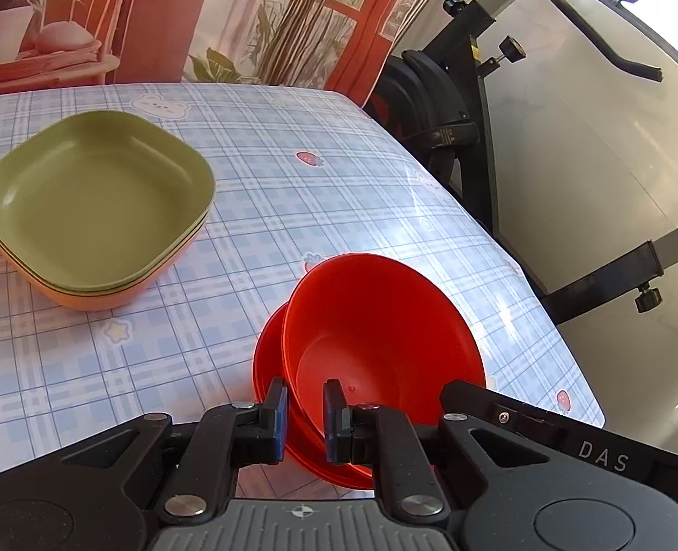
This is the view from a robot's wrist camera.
Calculate the distance from the spot at <322, 156> to the spot at <50, 228>. Give it in mm.
Answer:
Roughly 282 millimetres.
Find the distance between the spot at <410, 136> and the camera. Give it in mm.
Answer:
Depth: 801 millimetres.
What is the true 3D distance from the spot at <274, 540> to the spot at <288, 518>? Give it in mm.
Answer:
Somewhere around 6 millimetres.
closer to camera: the spot at <337, 43> or the spot at <288, 518>?
Answer:
the spot at <288, 518>
The spot at <175, 38> farther than the spot at <50, 228> by? Give it in mm.
Answer:
Roughly 284 millimetres.
